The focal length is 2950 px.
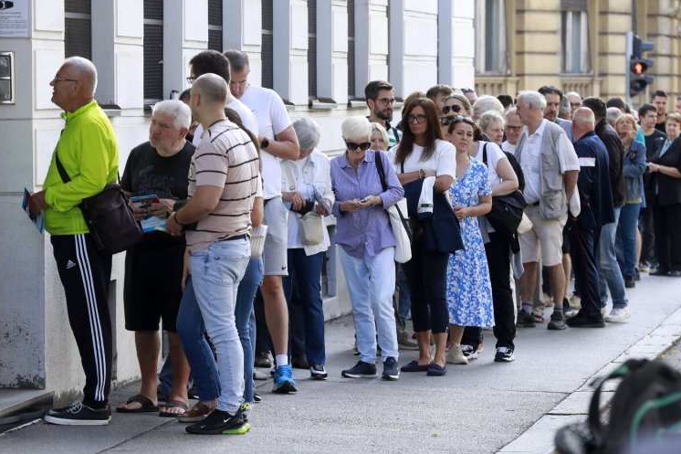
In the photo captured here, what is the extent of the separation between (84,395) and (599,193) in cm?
1044

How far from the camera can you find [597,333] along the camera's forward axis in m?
25.1

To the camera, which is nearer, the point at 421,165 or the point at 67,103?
the point at 67,103

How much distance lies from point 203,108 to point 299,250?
14.8 feet

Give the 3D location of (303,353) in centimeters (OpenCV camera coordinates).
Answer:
(-26, 89, 2072)

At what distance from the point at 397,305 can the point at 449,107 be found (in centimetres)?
186

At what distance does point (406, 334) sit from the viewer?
23.3m

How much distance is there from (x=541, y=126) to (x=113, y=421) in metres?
9.04

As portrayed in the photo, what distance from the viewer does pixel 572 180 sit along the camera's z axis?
24.8 m

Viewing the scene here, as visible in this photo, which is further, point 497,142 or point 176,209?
point 497,142

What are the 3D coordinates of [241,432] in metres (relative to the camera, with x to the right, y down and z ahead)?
(-0.53, 1.11, 15.91)

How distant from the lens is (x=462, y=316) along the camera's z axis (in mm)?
21067

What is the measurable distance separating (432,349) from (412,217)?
243 centimetres

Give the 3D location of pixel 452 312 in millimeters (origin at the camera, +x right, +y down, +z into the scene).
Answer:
(801, 615, 21176)

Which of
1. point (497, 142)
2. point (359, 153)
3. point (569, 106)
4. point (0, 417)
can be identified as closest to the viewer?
point (0, 417)

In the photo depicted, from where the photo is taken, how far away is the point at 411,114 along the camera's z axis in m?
20.2

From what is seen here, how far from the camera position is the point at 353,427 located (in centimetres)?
1644

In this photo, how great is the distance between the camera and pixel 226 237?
50.4ft

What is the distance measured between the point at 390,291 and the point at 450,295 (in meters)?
1.60

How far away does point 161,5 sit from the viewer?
2101 cm

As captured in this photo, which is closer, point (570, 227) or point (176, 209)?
point (176, 209)

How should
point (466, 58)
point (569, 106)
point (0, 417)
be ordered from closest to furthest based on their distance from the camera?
point (0, 417) → point (569, 106) → point (466, 58)

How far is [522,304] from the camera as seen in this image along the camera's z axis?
26.1 metres
